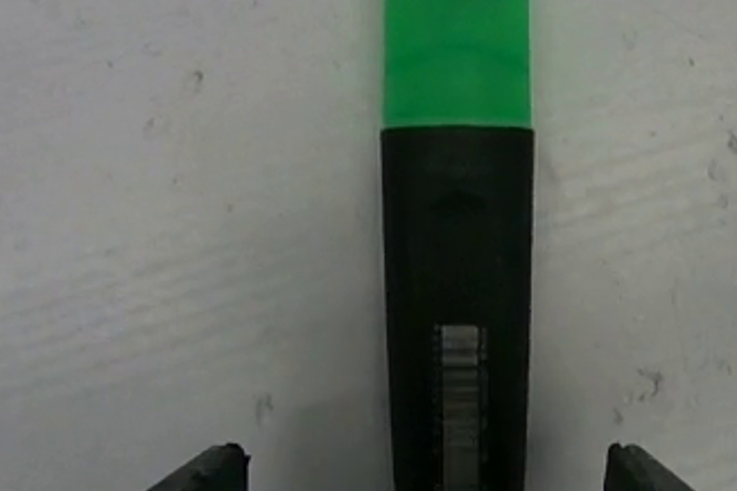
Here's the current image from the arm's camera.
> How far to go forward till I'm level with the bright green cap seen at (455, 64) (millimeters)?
52 millimeters
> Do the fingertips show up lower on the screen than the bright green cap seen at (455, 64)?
yes
